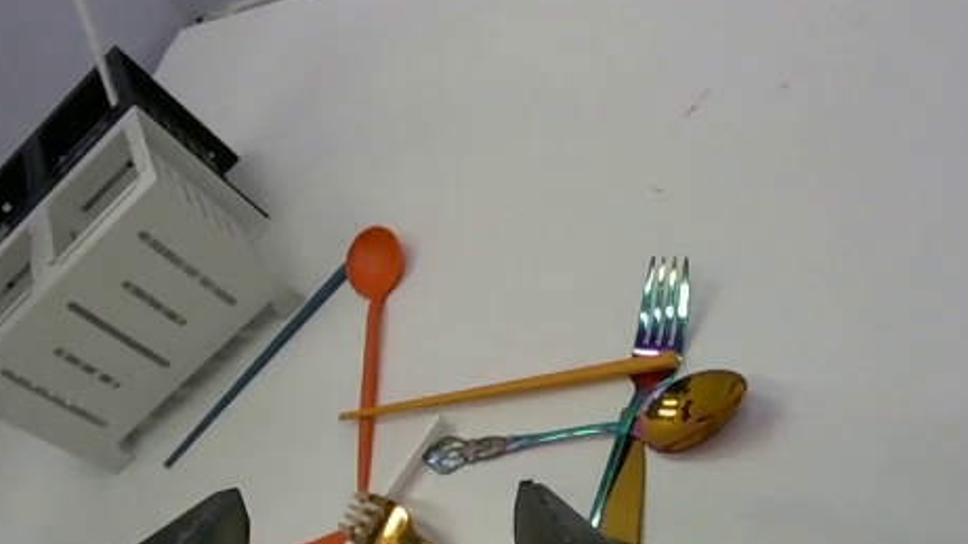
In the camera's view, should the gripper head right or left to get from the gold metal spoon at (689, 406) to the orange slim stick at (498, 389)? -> Left
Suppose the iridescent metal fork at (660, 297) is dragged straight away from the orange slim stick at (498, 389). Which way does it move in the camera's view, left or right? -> Right
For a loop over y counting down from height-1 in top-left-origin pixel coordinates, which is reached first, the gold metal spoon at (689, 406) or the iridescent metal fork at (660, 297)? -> The gold metal spoon
